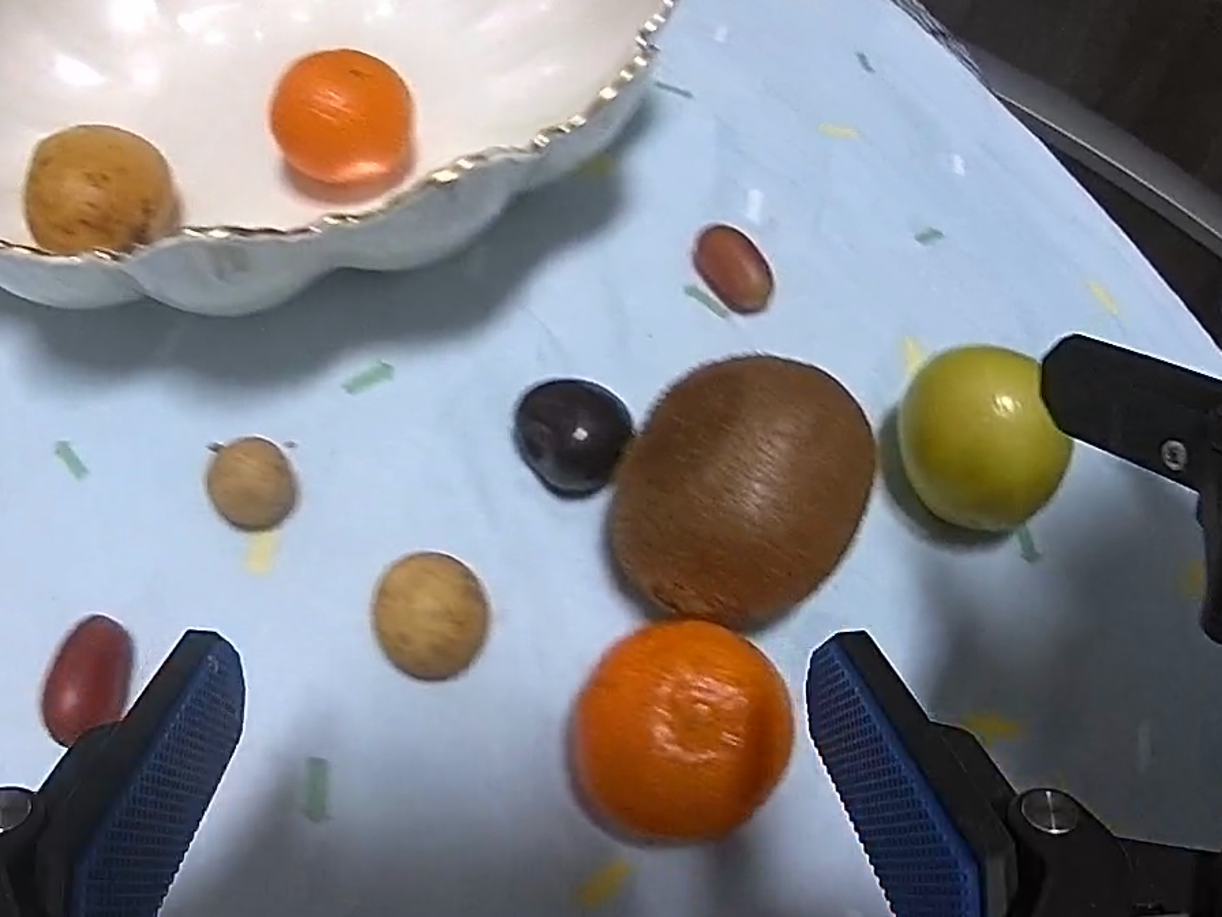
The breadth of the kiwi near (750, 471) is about 2.0 inches.
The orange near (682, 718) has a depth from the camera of 5.7 inches.
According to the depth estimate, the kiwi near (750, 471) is 6.3 inches from the camera.
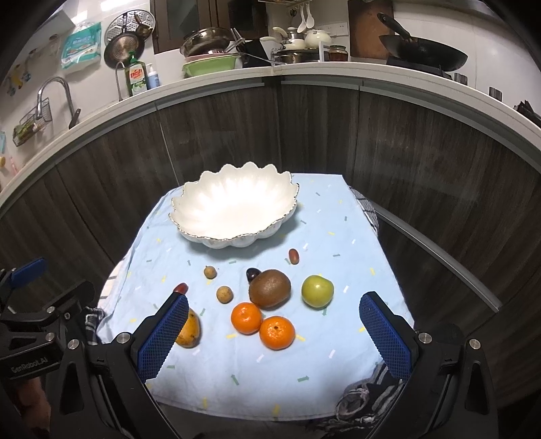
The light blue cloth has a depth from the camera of 8.9 inches.
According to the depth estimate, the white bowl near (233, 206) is 19.8 inches from the camera.
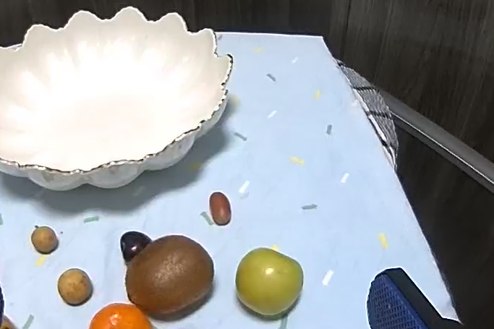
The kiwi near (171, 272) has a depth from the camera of 11.3 inches.
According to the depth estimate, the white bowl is 20.0 inches from the camera.
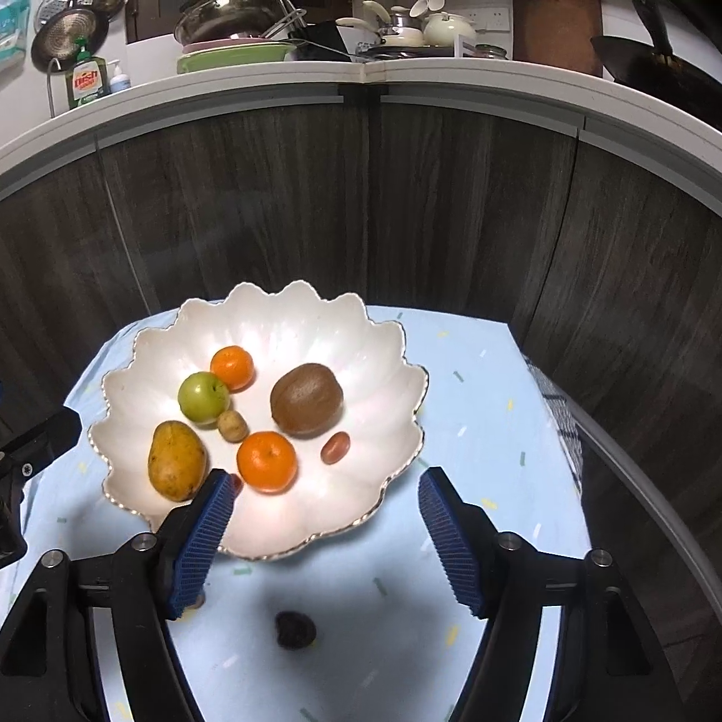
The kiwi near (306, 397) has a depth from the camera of 10.7 inches.
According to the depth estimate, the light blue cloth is 6.8 inches from the camera.
